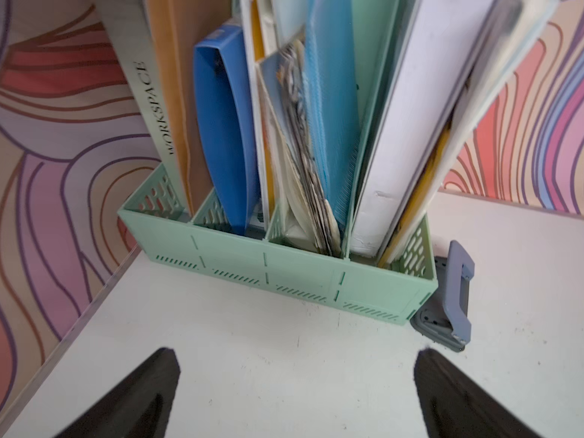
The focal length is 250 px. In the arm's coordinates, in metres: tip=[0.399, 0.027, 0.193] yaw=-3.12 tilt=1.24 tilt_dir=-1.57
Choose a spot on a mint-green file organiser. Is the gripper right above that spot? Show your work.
Mint-green file organiser: at (276, 264)
Where the gripper would land: (285, 430)
Gap right in the picture ≈ -0.013 m
Gap up in the picture ≈ 0.119 m
Picture right, in the arm's axes = (cos(yaw), sin(yaw)) = (cos(-3.12), sin(-3.12)) = (-1.000, -0.022)
Picture up, in the arm's axes = (-sin(yaw), cos(yaw)) = (0.022, -1.000)
Move = gap right × picture right + gap up × picture up = -0.013 × (-1.000, -0.022) + 0.119 × (0.022, -1.000) = (0.016, -0.119) m
Goal = tip + move = (0.399, 0.027) + (0.016, -0.119) = (0.415, -0.092) m
Length of the move = √(0.016² + (-0.119)²) = 0.120 m
Lined up (within 0.02 m)? 0.120 ≥ 0.02, so no
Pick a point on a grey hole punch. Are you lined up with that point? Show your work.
Grey hole punch: at (456, 296)
Where the gripper would land: (285, 430)
Gap right in the picture ≈ 0.175 m
Gap up in the picture ≈ 0.098 m
Picture right, in the arm's axes = (cos(yaw), sin(yaw)) = (cos(-3.12), sin(-3.12)) = (-1.000, -0.022)
Picture up, in the arm's axes = (-sin(yaw), cos(yaw)) = (0.022, -1.000)
Move = gap right × picture right + gap up × picture up = 0.175 × (-1.000, -0.022) + 0.098 × (0.022, -1.000) = (-0.173, -0.102) m
Goal = tip + move = (0.399, 0.027) + (-0.173, -0.102) = (0.226, -0.075) m
Length of the move = √((-0.173)² + (-0.102)²) = 0.201 m
Lined up (within 0.02 m)? 0.201 ≥ 0.02, so no
